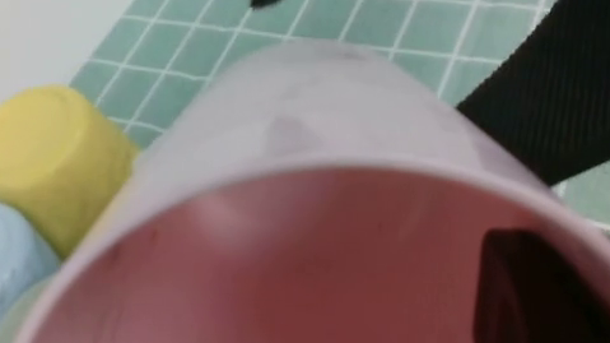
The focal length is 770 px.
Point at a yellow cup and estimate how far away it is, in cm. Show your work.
Position in the image: (52, 158)
Edges: (12, 205), (96, 110)
Apparent span = sqrt((96 - 12)^2 + (205 - 110)^2) = 127 px
True span ≈ 5.6 cm
Distance = focal length * true span / apparent span = 770 * 5.6 / 127 = 34.0 cm
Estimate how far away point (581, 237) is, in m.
0.108
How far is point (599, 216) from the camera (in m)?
0.372
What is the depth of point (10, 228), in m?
0.319
